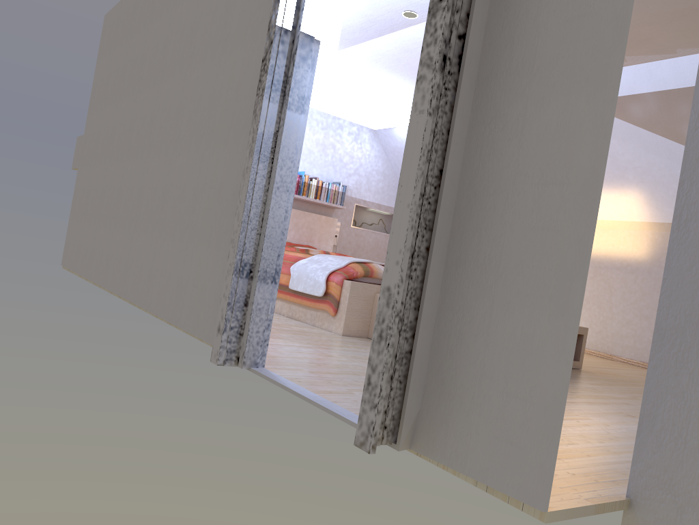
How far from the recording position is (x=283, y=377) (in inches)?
88.9

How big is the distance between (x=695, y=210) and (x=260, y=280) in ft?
4.84

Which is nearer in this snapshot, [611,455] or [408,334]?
[408,334]

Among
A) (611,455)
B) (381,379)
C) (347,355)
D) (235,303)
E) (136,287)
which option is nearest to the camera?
(381,379)

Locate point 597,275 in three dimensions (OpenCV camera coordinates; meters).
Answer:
(2.43, 0.12, 5.92)

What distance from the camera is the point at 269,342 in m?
3.10

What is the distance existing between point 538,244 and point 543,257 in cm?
3

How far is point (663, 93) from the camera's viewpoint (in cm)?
471

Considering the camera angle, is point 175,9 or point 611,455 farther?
point 175,9

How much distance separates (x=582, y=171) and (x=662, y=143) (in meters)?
4.23

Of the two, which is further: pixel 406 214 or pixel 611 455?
pixel 611 455

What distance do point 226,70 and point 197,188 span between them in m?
0.62

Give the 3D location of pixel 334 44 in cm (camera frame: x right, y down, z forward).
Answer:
(-7, -97, 269)

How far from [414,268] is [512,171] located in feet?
1.17

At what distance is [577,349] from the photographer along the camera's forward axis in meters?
4.39

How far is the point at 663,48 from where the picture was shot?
4364 mm

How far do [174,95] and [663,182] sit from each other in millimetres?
4044

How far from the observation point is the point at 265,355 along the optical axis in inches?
94.0

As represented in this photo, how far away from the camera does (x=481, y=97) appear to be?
5.33 ft

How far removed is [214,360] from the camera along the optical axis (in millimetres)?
2320

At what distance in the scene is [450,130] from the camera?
64.2 inches

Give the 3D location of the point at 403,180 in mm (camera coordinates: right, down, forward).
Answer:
(140, -211, 1565)

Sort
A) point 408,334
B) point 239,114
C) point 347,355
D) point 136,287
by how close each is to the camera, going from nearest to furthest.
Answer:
point 408,334, point 239,114, point 347,355, point 136,287
